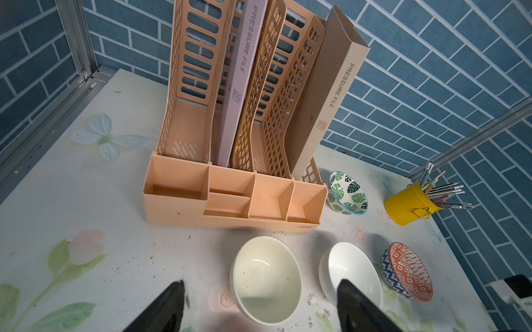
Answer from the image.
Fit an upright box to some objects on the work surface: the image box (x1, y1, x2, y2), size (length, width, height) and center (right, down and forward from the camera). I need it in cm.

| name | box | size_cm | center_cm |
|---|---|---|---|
| white bowl | [230, 236, 302, 325] | [10.5, 10.3, 5.2] | [-0.4, 17.3, 29.7] |

